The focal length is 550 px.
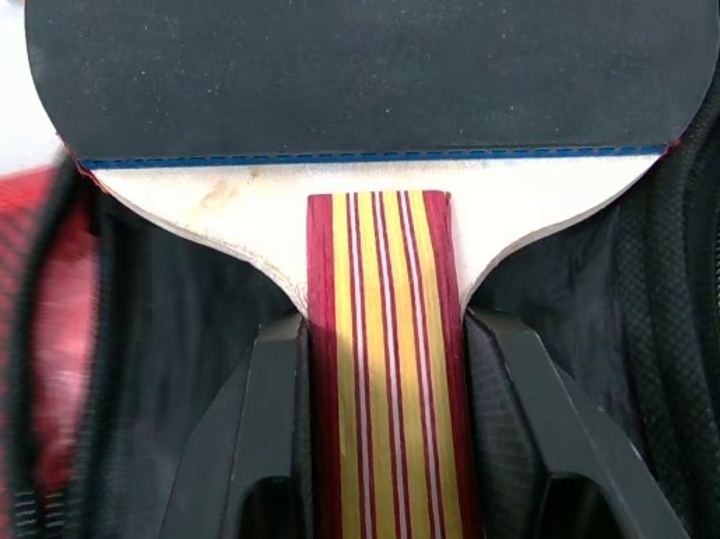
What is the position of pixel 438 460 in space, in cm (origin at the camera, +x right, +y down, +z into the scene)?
(1.1, 2.7, 7.9)

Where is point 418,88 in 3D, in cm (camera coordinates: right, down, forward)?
(1.2, -3.7, 11.3)

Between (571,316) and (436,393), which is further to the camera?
(571,316)

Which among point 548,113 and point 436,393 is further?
point 548,113

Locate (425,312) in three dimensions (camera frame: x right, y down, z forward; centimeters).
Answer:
(1.0, 0.7, 8.7)

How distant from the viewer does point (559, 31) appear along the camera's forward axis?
11.7 cm

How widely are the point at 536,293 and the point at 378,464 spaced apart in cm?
5.4

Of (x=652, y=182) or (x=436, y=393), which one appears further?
(x=652, y=182)

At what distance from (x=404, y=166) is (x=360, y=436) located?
5.3 centimetres

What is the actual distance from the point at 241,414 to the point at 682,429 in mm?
84

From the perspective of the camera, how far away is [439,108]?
0.367ft

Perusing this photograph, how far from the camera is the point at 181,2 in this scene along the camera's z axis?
115 mm

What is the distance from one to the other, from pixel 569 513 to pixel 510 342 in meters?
0.022

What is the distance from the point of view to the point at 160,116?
0.108 m

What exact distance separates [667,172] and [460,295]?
59 mm

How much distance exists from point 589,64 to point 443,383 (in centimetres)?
7.7

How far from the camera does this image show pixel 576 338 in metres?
0.119

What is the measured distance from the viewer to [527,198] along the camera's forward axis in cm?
10.7

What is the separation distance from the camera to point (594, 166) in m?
0.111

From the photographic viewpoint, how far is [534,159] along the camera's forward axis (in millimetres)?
110

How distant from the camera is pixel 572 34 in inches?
4.62
